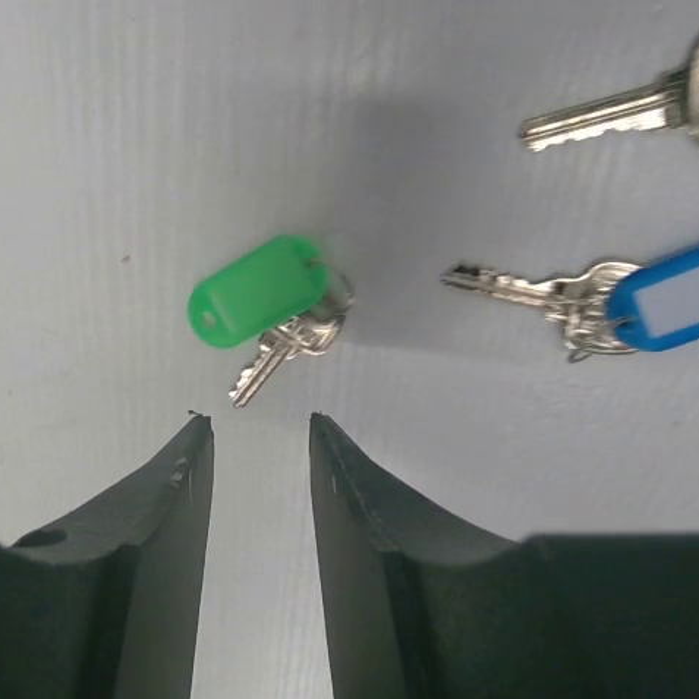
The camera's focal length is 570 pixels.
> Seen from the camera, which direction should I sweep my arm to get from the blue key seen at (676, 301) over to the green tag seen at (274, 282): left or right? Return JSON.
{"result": "left"}
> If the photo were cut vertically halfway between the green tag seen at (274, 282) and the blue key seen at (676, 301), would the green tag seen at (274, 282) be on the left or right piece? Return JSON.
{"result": "left"}
